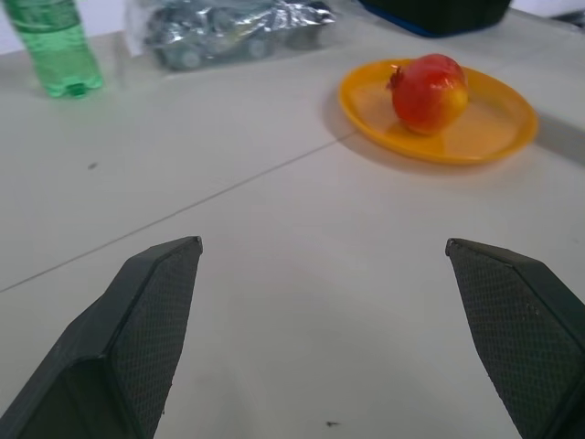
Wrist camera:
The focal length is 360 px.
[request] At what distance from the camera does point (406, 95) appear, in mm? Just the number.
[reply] 333
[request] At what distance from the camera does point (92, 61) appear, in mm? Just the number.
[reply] 399
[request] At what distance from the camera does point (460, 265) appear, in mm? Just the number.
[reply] 98
